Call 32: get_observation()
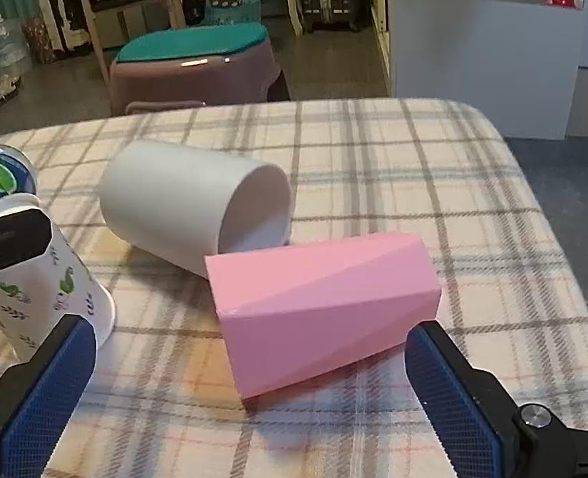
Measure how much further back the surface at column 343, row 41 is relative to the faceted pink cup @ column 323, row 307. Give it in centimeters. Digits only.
189.3
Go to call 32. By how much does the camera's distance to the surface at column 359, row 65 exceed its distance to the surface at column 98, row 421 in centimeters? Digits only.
162.1
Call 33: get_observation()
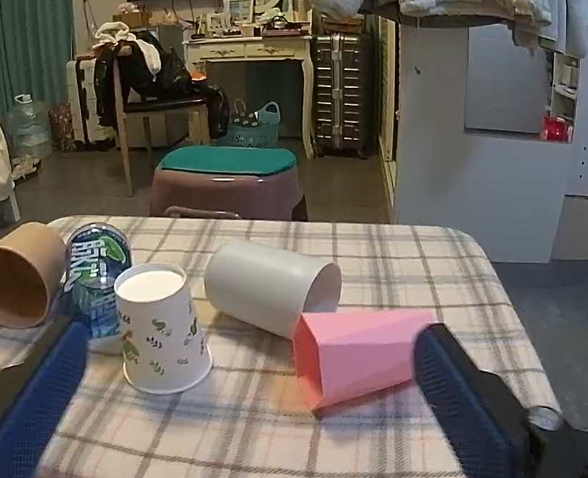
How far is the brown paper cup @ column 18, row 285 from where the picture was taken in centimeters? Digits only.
40.3
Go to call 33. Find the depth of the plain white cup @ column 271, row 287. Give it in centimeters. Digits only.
33.6
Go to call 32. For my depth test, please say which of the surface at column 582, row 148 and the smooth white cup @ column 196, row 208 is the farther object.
surface at column 582, row 148
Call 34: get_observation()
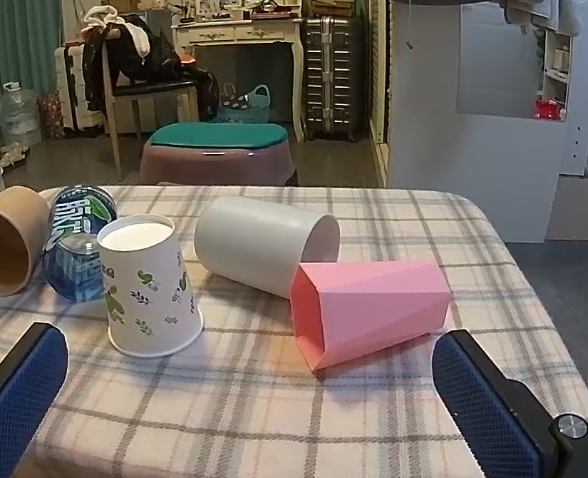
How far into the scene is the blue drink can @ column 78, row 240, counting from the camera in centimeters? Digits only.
30.8
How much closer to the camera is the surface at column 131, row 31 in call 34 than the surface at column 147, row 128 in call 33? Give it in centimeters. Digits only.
61.9
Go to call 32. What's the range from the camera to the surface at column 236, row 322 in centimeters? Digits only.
15.9
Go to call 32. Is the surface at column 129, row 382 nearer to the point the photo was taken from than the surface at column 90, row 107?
Yes.
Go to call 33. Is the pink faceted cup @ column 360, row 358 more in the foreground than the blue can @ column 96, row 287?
Yes.
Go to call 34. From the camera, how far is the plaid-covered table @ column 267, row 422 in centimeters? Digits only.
23.7
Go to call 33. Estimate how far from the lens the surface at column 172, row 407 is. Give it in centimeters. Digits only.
29.3
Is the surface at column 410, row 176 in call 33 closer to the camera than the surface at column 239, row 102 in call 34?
Yes.
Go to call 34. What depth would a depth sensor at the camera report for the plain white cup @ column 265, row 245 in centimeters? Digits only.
31.3
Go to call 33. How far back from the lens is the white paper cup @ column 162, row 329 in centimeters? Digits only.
28.5
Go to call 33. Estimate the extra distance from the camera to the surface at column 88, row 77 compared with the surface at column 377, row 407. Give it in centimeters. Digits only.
220.1
